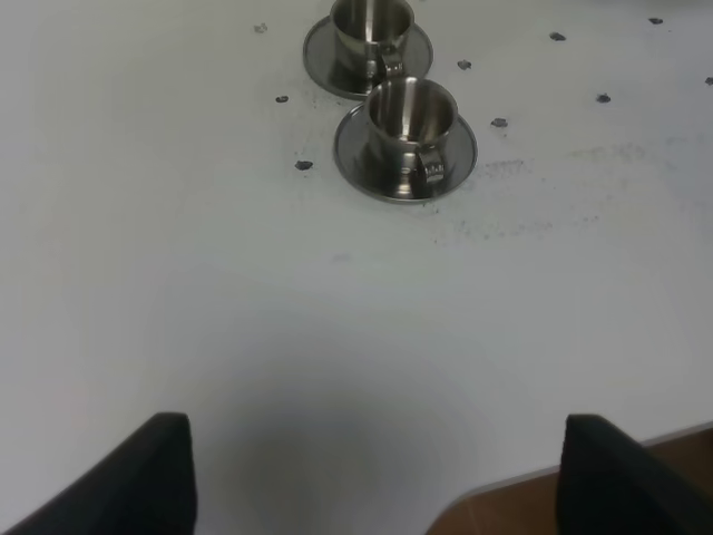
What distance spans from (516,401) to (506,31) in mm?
281

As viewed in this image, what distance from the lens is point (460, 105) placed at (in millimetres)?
457

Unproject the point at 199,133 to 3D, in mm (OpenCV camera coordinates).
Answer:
(-101, -85, 440)

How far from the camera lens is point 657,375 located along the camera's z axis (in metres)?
0.359

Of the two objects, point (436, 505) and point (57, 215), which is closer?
point (436, 505)

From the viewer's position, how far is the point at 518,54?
0.483m

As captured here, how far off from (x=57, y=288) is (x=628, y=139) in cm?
36.1

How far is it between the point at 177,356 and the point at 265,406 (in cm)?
5.5

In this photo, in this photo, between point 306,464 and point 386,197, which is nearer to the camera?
point 306,464

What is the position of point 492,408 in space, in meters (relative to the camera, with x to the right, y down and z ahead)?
(0.070, 0.074, 0.348)

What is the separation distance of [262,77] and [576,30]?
0.755ft

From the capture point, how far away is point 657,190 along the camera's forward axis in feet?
1.385

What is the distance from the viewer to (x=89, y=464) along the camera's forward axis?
33.1cm

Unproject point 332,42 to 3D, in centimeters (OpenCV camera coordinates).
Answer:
(-1.6, -15.5, 47.8)

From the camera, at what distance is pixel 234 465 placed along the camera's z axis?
0.331 metres

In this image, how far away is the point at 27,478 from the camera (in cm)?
32.6

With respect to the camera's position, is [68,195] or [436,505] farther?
[68,195]

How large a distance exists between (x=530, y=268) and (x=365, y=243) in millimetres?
96

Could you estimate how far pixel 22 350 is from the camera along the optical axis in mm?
360

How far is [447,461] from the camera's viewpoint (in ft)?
1.095

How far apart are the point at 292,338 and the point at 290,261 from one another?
4.9cm
